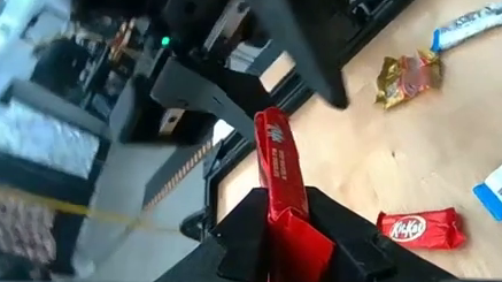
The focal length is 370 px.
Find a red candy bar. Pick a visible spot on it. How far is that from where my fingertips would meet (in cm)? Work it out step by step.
Where the fingertips would meet: pixel (291, 204), depth ≈ 11.0 cm
Red candy bar: pixel (423, 229), depth ≈ 31.9 cm
Forward = object depth - fingertip depth = 31.9 - 11.0 = 20.9 cm
Right of the fingertips ≈ 13.3 cm
Down from the fingertips ≈ 5.8 cm
Straight-line distance = sqrt(forward^2 + right^2 + down^2) = sqrt(20.9^2 + 13.3^2 + 5.8^2) = 25.4 cm
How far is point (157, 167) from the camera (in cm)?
402.9
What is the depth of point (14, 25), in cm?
418.0
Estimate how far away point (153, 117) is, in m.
0.217
